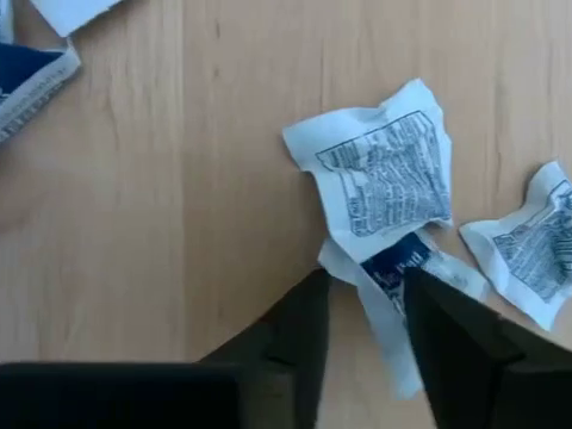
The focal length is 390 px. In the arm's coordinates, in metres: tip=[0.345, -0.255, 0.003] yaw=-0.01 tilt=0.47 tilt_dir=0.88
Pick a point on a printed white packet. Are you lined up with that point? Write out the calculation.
Printed white packet: pixel (384, 173)
Where the gripper would land: (362, 282)
Offset right in the image ≈ 0.005 m
Offset up in the image ≈ 0.030 m
Image right, in the arm's axes = (cos(yaw), sin(yaw)) = (cos(-0.01), sin(-0.01)) = (1.000, -0.010)
Image up, in the arm's axes = (-sin(yaw), cos(yaw)) = (0.010, 1.000)
Move = offset right · image right + offset up · image up = 0.005 · (1.000, -0.010) + 0.030 · (0.010, 1.000) = (0.005, 0.030) m
Target = tip + move = (0.345, -0.255) + (0.005, 0.030) = (0.350, -0.225) m
Length of the move = √(0.005² + 0.030²) = 0.030 m
Lined up (within 0.02 m)? 0.030 ≥ 0.02, so no
